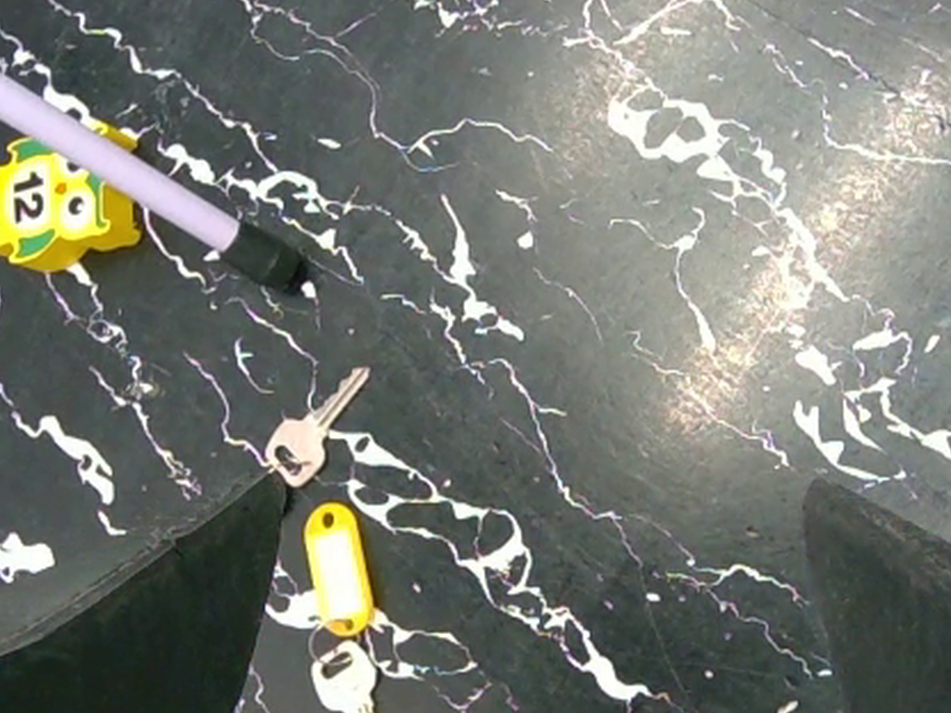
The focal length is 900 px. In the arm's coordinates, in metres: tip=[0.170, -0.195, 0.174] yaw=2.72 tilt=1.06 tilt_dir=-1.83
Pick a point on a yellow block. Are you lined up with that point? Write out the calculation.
Yellow block: pixel (53, 204)
Spot straight below the gripper: (676, 520)
Offset right in the picture ≈ -0.257 m
Offset up in the picture ≈ 0.130 m
Picture right, in the arm's axes = (cos(yaw), sin(yaw)) = (cos(2.72), sin(2.72)) = (-0.912, 0.409)
Picture up, in the arm's axes = (-sin(yaw), cos(yaw)) = (-0.409, -0.912)
Move = offset right × picture right + offset up × picture up = -0.257 × (-0.912, 0.409) + 0.130 × (-0.409, -0.912) = (0.181, -0.224) m
Target = tip + move = (0.170, -0.195) + (0.181, -0.224) = (0.351, -0.419) m
Distance to move = √(0.181² + (-0.224)²) = 0.288 m
Lined up (within 0.02 m)? 0.288 ≥ 0.02, so no
